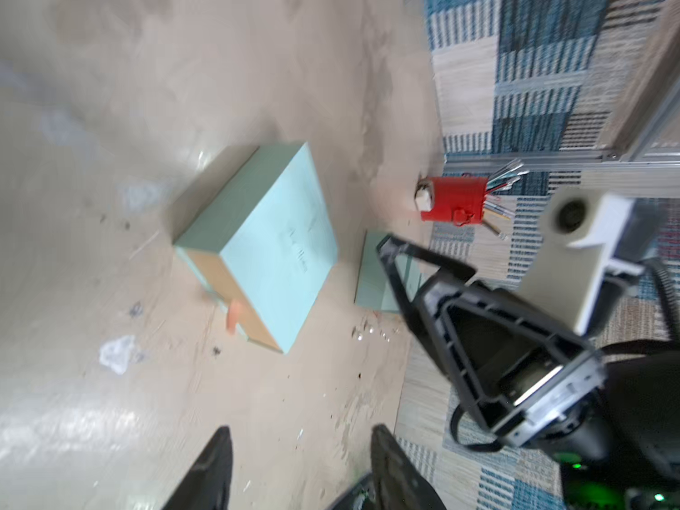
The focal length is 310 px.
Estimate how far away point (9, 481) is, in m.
0.109
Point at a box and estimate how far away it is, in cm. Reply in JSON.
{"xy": [278, 245], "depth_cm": 17.2}
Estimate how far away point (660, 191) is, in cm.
64.4
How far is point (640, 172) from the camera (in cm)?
66.6
